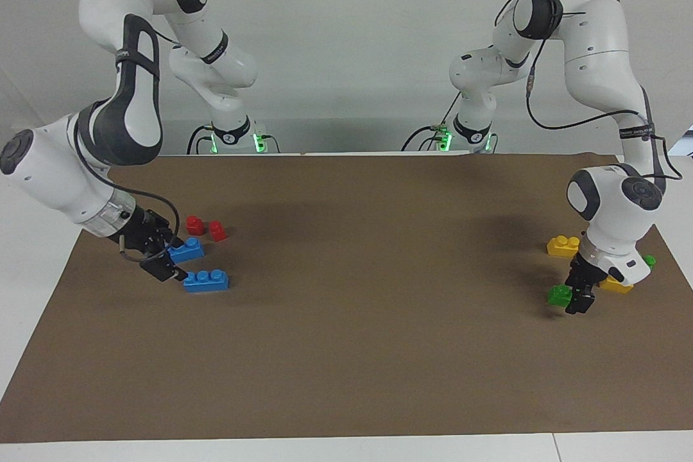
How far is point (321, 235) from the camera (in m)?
1.065
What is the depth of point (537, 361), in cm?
87.4
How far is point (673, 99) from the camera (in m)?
1.900
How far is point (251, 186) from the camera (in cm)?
116.4
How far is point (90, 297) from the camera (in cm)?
94.4
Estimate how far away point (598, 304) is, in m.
0.959
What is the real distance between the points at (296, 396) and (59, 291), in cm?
63.5
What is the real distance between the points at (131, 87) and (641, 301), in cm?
117.9
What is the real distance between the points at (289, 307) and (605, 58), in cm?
82.6
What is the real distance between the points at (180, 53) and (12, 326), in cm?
79.0
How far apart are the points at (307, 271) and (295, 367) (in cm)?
24.1
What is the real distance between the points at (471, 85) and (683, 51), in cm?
126.0
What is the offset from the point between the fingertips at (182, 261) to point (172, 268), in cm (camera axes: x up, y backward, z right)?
-0.8, 7.1, 1.2
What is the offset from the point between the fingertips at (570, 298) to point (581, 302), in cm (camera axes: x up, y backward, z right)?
0.9, 10.2, -3.1
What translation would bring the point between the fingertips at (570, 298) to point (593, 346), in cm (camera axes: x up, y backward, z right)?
-10.2, 4.8, 2.8
